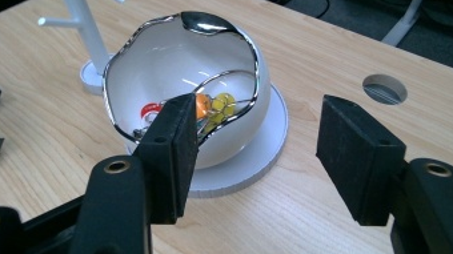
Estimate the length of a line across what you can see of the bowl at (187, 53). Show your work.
Physical size ≈ 13.6 cm
Edge pixels: (107, 67), (266, 106)
Size in pixels = √((266 - 107)² + (106 - 67)²) = 164 px
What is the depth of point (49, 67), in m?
0.375
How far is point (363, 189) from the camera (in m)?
0.076
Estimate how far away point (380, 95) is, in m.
0.344
